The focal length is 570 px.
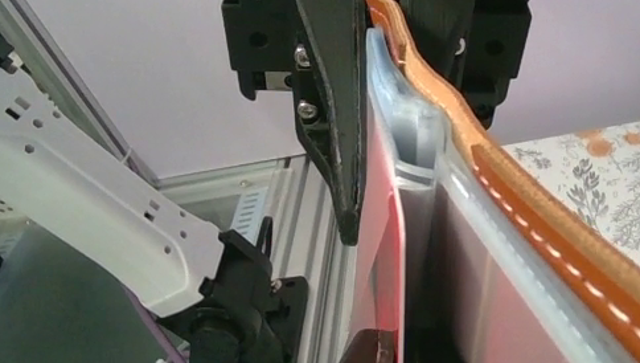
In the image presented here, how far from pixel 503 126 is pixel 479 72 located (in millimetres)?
522

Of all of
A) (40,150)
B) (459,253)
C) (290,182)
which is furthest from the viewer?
(290,182)

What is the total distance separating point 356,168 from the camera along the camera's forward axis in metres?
0.133

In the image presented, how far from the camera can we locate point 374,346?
0.277 feet

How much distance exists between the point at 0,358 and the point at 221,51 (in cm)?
42.2

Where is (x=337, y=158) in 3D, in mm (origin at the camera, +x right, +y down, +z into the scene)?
(5, -6, 138)

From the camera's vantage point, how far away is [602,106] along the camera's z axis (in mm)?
649

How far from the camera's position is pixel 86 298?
710 millimetres

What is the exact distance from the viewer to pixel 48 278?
2.508ft

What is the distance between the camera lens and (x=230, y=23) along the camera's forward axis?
0.181m

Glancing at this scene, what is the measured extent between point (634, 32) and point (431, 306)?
61.7 cm

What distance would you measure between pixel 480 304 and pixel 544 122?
2.176ft

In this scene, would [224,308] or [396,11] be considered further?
[224,308]

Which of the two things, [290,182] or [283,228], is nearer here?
[283,228]

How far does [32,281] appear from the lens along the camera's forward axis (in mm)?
770

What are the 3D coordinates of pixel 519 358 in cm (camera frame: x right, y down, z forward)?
(2.3, 2.0, 6.4)

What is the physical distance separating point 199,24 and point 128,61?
0.111m

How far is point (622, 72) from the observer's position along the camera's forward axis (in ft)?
2.014

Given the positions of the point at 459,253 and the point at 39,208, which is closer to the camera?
the point at 459,253

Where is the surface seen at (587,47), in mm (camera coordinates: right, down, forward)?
(302, -151, 601)

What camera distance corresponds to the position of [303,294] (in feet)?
1.934

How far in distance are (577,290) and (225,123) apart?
723 mm

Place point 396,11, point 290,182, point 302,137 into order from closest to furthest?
point 396,11 → point 302,137 → point 290,182
